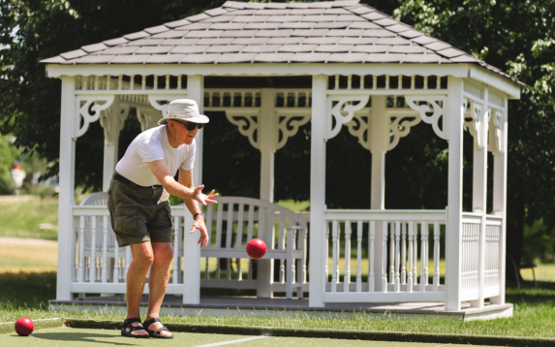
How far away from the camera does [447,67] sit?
17.3m

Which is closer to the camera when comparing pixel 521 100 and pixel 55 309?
pixel 55 309

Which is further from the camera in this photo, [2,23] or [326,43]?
[2,23]

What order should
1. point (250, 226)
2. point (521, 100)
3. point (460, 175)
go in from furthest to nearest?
point (521, 100), point (250, 226), point (460, 175)

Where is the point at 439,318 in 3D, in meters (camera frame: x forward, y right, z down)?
(17.34, 1.68, 1.51)

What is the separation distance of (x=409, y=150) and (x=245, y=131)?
8458mm

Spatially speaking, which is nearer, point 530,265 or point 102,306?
point 102,306

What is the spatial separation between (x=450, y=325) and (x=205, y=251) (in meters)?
5.89

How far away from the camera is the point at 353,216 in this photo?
18124 mm

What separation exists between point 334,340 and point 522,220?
2179 centimetres

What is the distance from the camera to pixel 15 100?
3127 centimetres

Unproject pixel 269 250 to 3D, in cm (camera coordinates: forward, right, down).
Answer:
(2059, -10, 95)

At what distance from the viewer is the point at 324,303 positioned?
19185 millimetres

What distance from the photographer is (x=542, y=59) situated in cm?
2831

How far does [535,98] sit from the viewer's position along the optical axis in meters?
27.3

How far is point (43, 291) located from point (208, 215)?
388 centimetres

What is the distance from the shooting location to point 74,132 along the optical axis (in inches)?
744

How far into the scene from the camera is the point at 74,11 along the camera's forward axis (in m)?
30.0

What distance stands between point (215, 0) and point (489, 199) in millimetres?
6101

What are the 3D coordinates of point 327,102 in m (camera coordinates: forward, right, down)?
(18.06, 0.55, -0.77)

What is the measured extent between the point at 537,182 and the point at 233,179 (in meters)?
7.12

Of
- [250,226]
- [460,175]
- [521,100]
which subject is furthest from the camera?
[521,100]

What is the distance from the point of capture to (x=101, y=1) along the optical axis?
30.7 m
